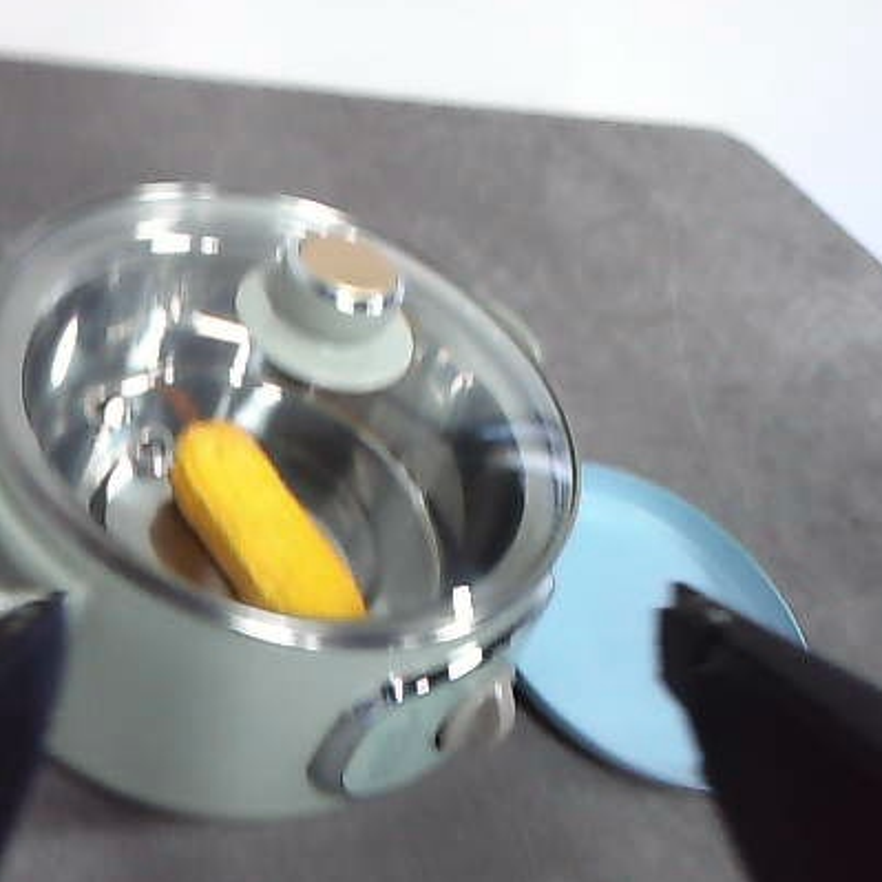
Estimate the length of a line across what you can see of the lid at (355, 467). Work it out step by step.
Real span ≈ 23.8 cm
Endpoints: (12, 259), (545, 583)
Span in the image = sqrt((545 - 12)^2 + (583 - 259)^2) = 624 px
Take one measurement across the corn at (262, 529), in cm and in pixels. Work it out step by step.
Real span ≈ 4.0 cm
Endpoints: (219, 562), (299, 503)
Span in the image = sqrt((299 - 219)^2 + (562 - 503)^2) = 99 px
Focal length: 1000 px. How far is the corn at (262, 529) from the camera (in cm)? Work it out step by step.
Depth = focal length * real span / span in the image = 1000 * 4.0 / 99 = 40.4 cm
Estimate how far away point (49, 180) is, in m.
0.665
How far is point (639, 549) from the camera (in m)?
0.598
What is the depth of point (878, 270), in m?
1.028
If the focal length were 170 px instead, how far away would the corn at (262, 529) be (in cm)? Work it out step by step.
Depth = focal length * real span / span in the image = 170 * 4.0 / 99 = 6.9 cm
